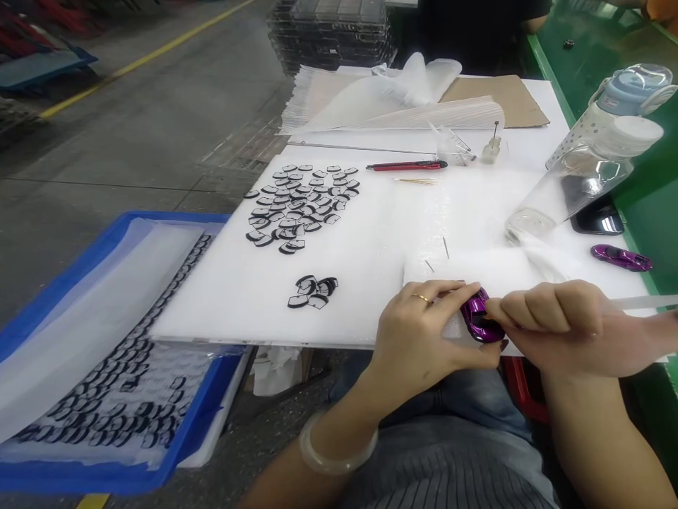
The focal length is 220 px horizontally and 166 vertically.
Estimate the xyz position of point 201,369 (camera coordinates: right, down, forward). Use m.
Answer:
(-0.238, 0.288, 0.555)

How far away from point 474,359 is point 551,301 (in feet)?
0.287

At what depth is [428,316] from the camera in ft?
0.538

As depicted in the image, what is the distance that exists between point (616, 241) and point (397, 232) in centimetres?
32.7

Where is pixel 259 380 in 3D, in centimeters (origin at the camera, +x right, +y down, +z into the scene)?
(-20.9, 49.3, 79.7)

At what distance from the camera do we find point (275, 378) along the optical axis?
2.594 feet

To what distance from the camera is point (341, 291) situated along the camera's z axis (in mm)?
290

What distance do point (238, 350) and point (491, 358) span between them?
0.382 meters

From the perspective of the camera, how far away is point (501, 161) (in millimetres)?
335

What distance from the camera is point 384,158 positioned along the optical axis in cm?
40.6

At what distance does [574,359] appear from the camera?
4.08 inches

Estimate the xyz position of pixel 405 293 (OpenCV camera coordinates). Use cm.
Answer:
(5.9, 4.8, 20.1)

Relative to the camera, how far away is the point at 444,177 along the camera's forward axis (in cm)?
34.4

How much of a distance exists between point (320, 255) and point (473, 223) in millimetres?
221

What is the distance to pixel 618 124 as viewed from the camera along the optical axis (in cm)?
10.5

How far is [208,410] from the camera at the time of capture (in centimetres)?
47.0
